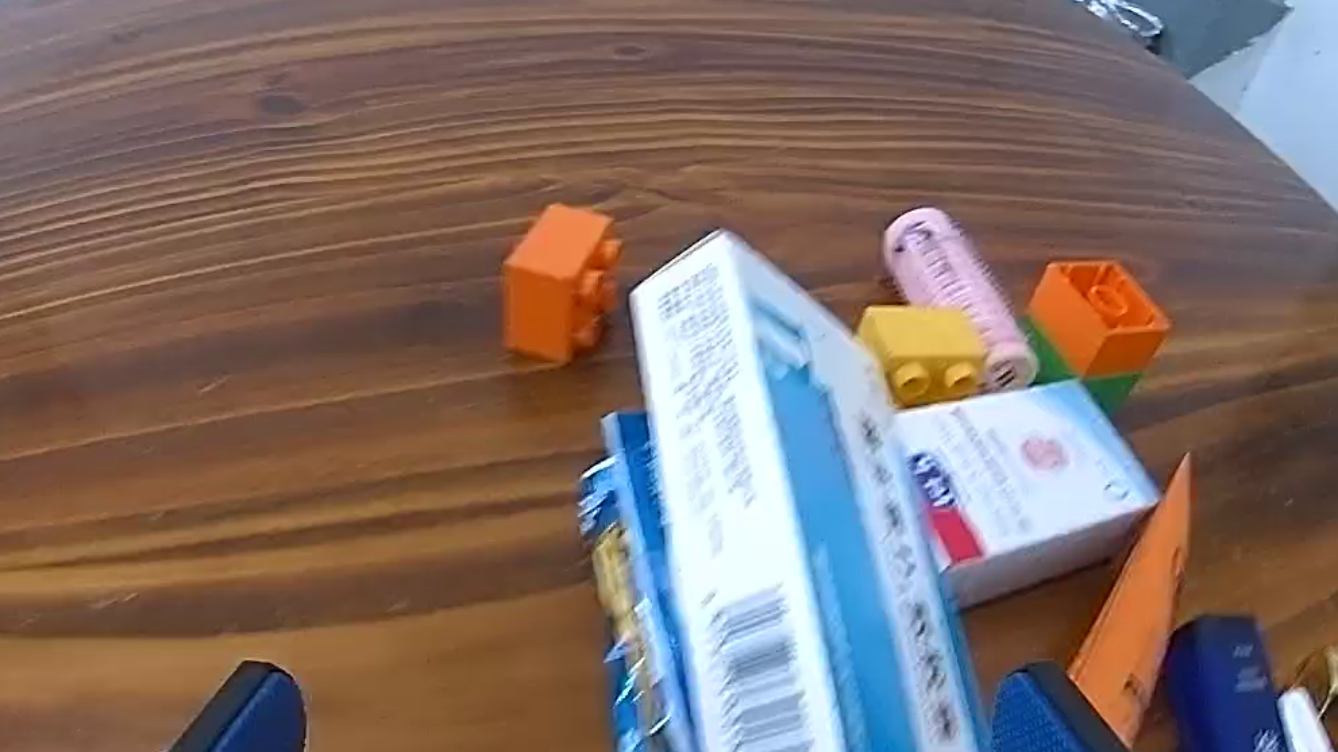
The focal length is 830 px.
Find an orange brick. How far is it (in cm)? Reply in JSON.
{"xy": [556, 281], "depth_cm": 21.7}
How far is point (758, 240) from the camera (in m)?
0.288
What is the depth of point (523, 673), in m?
0.174
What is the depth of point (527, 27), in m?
0.404
